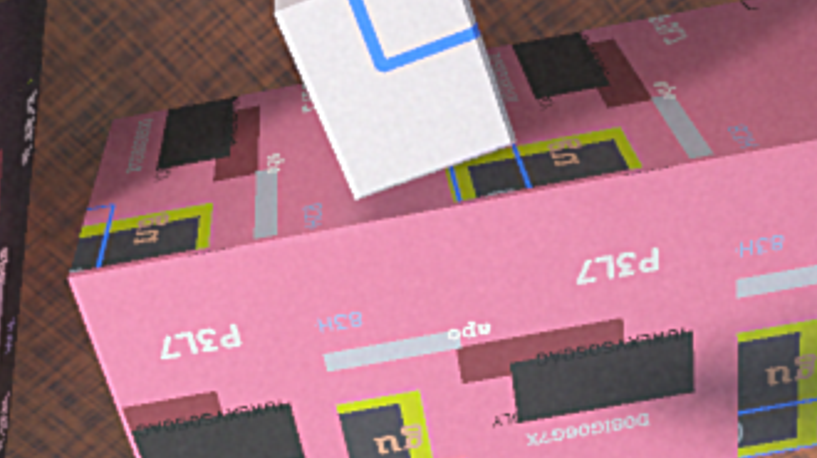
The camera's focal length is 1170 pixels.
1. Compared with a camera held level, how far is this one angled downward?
59°
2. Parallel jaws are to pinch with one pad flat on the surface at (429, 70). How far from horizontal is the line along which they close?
90°
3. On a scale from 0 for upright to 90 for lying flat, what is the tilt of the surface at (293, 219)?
0°
